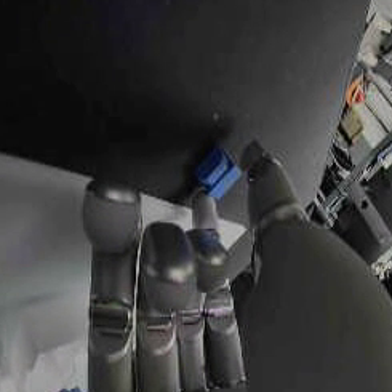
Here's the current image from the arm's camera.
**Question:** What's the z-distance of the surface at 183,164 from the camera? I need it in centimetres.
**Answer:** 11.4

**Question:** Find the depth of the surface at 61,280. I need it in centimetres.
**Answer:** 10.1

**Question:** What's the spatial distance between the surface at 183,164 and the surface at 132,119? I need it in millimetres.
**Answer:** 41

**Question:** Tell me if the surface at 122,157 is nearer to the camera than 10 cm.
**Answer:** yes

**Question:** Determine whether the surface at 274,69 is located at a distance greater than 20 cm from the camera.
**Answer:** no

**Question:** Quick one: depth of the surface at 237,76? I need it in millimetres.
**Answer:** 94

